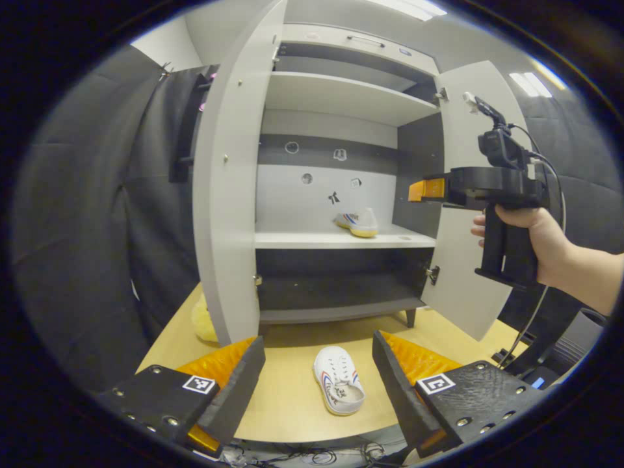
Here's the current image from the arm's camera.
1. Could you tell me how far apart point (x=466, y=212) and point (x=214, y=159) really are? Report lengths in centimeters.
Somewhere around 52.4 cm.
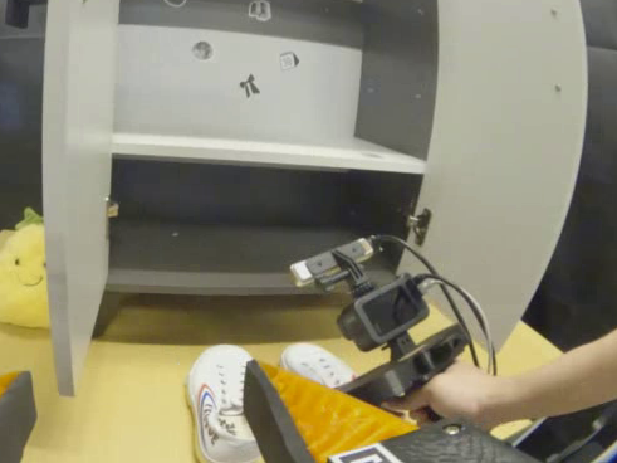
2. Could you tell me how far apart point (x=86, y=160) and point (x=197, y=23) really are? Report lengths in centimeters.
Somewhere around 48.0 cm.
